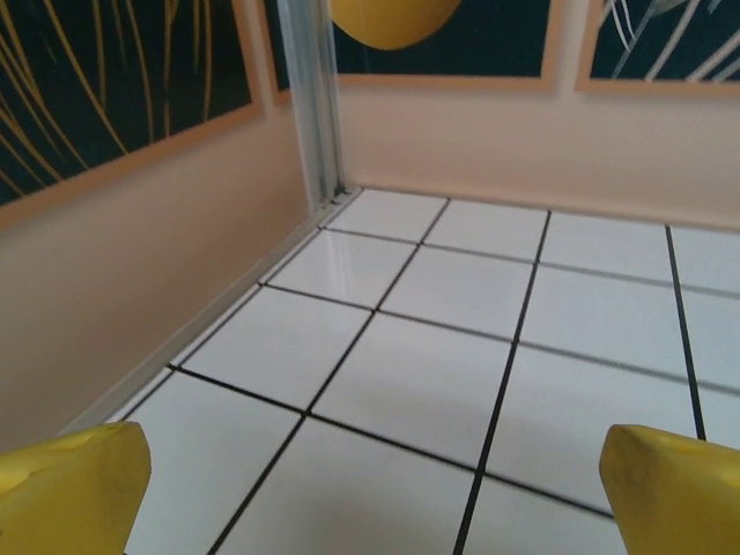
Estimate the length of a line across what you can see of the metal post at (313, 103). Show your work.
Actual size ≈ 5.3 cm
Endpoints: (292, 106), (337, 100)
Size in the image = √((337 − 292)² + (106 − 100)²) = 45 px
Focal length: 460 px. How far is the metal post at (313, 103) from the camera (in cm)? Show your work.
Distance = focal length × actual size ÷ size in the image = 460 × 5.3 ÷ 45 = 54.2 cm
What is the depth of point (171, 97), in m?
0.358
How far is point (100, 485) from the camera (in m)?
0.079
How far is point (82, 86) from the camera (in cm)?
29.5
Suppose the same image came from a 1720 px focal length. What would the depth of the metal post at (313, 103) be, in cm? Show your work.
Distance = focal length × actual size ÷ size in the image = 1720 × 5.3 ÷ 45 = 202.6 cm
